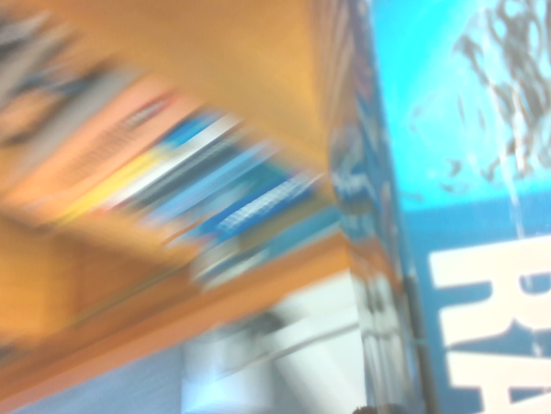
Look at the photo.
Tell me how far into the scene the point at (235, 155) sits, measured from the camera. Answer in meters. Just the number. 0.374
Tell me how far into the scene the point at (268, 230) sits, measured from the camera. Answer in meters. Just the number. 0.419
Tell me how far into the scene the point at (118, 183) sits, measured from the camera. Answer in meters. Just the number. 0.384
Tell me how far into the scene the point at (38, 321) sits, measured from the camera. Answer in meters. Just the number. 0.504
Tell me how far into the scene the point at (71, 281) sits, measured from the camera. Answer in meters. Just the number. 0.529
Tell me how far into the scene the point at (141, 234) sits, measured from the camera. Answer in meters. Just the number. 0.437
